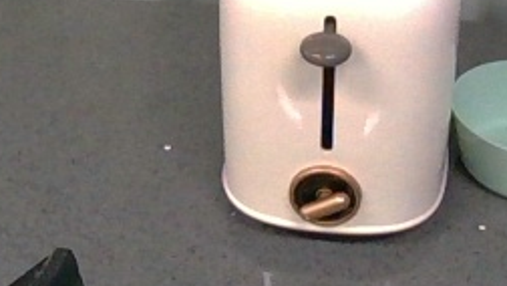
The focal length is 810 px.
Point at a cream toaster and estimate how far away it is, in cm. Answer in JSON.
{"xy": [339, 37], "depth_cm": 37.5}
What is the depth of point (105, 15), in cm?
73.9
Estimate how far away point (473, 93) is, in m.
0.554
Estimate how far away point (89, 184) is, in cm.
51.4
